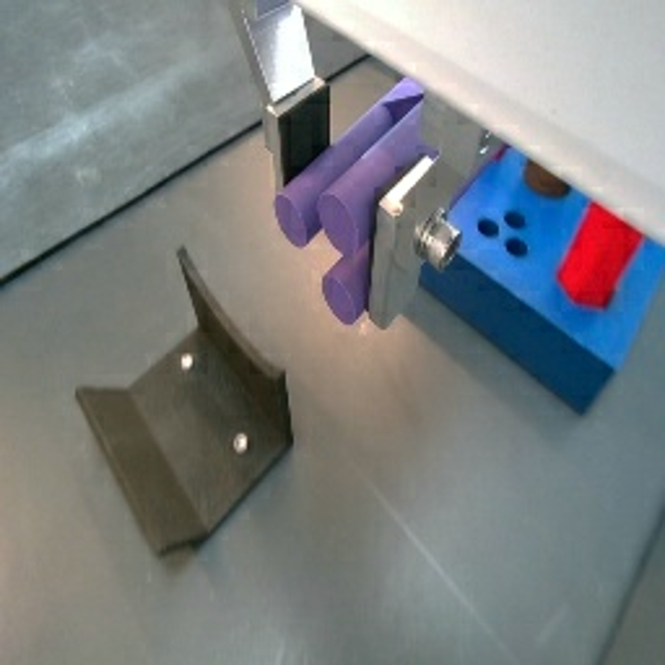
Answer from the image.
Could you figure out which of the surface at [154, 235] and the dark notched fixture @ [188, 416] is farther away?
surface at [154, 235]
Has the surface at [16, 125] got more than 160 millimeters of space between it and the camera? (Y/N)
Y
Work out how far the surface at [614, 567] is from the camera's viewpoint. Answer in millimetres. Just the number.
265
